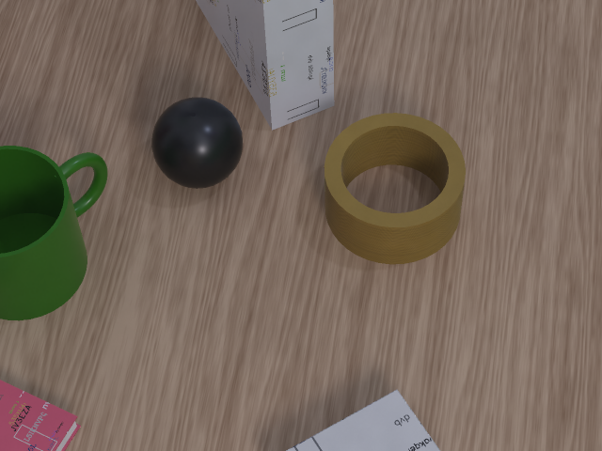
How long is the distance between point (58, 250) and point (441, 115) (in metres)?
0.317

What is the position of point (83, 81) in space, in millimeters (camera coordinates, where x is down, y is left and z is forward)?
(-113, 171, 1106)

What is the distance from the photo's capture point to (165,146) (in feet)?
3.291

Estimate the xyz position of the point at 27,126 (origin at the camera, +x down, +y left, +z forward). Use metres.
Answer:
(-0.076, 0.210, 1.083)

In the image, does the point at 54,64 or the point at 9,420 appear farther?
the point at 54,64

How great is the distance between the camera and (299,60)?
1.022 m

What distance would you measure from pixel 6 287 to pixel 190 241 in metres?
0.142

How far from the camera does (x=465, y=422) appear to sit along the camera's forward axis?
0.937 metres

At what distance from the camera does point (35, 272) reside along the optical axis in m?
0.945

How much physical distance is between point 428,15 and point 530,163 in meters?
0.163

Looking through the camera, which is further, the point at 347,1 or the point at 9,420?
the point at 347,1

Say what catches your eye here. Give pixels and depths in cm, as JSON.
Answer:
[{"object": "mug", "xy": [30, 216], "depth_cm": 103.2}]

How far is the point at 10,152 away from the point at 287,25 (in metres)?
0.211

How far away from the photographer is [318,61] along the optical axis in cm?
103.3

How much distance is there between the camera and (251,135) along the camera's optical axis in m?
1.073

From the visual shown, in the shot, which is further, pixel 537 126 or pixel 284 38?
pixel 537 126

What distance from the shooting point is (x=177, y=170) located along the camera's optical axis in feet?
3.302

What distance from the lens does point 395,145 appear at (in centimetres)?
103.3
